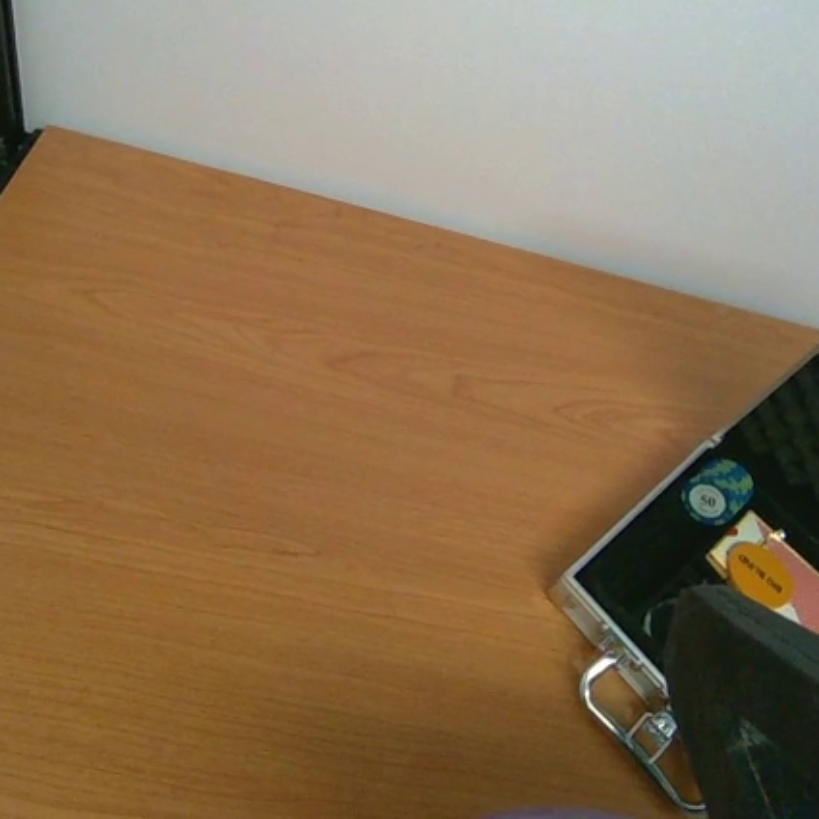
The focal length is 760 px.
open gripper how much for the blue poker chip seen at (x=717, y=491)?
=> That'd be about 0.056 m.
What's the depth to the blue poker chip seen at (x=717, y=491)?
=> It's 0.581 m away.
